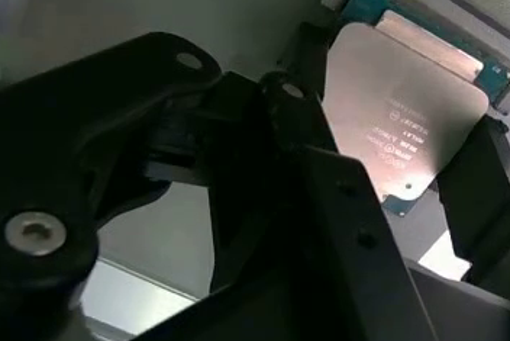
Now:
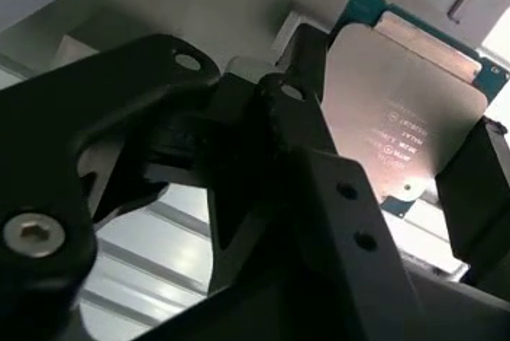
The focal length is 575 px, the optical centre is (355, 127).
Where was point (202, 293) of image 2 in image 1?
out of view
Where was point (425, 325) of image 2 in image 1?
on the gripper
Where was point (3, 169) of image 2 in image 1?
on the gripper
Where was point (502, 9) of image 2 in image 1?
out of view
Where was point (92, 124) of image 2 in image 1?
on the gripper
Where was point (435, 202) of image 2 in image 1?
hidden
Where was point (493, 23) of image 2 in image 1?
out of view
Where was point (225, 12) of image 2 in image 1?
hidden
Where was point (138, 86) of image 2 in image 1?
on the gripper
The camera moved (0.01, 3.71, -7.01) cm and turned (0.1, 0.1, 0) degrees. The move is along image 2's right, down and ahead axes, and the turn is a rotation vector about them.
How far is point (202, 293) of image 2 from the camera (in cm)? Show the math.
Match in image 1: out of view, so can't triangulate
Depth ≈ 32.1 cm
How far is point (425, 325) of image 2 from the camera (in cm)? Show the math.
Match in image 1: it moves with the camera, so can't triangulate
Depth ≈ 6.9 cm
